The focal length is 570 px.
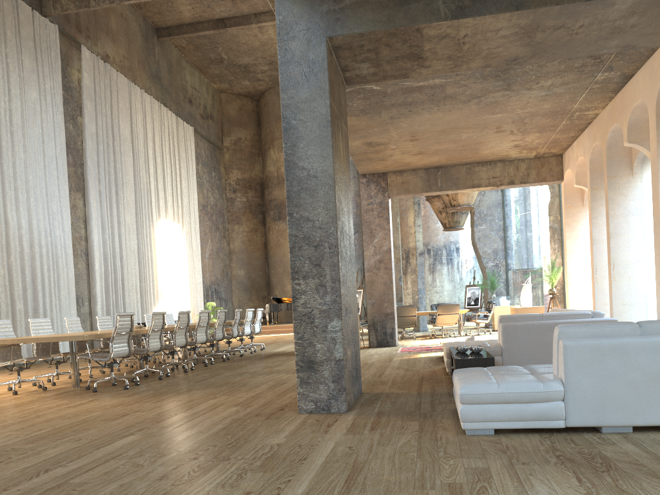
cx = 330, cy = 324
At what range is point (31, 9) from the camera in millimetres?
13817

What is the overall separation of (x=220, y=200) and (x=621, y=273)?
20.6m

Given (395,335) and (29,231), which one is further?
(29,231)

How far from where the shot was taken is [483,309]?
26.5 m

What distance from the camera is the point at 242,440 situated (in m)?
4.11

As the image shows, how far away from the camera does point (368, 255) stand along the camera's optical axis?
12.6 m

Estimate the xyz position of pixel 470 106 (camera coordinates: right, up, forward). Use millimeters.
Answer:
(2121, 3284, 8530)

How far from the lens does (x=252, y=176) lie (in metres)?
28.0

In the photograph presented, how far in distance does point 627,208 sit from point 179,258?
636 inches

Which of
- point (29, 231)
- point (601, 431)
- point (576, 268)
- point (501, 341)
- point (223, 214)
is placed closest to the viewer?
point (601, 431)

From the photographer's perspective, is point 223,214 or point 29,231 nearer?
point 29,231

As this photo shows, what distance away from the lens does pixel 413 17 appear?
15.6 ft

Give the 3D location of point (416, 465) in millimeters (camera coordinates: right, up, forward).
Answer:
(495, -805, 3234)

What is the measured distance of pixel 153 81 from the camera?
2034cm

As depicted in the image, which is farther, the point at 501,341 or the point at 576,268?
the point at 576,268

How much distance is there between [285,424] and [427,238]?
21.9 metres

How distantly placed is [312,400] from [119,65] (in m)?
17.1

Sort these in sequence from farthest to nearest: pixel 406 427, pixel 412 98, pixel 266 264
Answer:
pixel 266 264 > pixel 412 98 > pixel 406 427

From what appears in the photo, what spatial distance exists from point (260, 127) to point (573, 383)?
27.3 m

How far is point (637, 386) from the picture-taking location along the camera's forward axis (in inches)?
145

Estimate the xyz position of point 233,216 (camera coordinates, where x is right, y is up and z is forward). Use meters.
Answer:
(-4.67, 5.19, 27.42)

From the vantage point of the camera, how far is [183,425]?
4791mm

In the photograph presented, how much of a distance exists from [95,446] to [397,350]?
8000 mm
